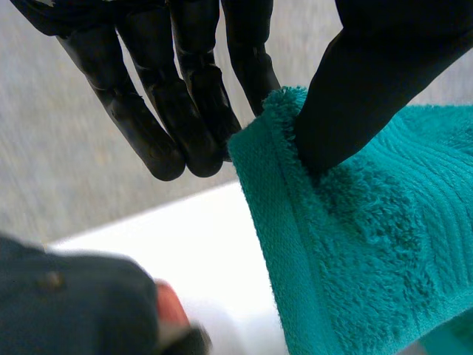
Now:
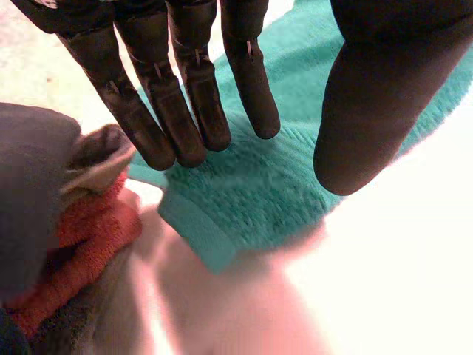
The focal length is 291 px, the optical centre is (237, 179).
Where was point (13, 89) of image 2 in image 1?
[127, 166]
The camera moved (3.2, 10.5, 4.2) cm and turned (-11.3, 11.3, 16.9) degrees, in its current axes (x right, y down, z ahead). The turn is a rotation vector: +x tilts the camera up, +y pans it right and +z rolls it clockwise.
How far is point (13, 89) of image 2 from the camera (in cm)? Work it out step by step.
Match in image 1: (127, 166)
Lens distortion: small
Without the rotation = (127, 166) rotated by (11.3, -11.3, -16.9) degrees = (45, 150)
Parallax in y = 150 − 89 = 61 px
Pixels from centre = 150 − 179 = -29 px
Depth = (focal length × move down − pixels from centre × move ahead) / parallax = (291 × 10.5 − (-29) × 4.2) / 61 = (3055.5 − (-121.8)) / 61 = 3177.3 / 61 = 52.1 cm
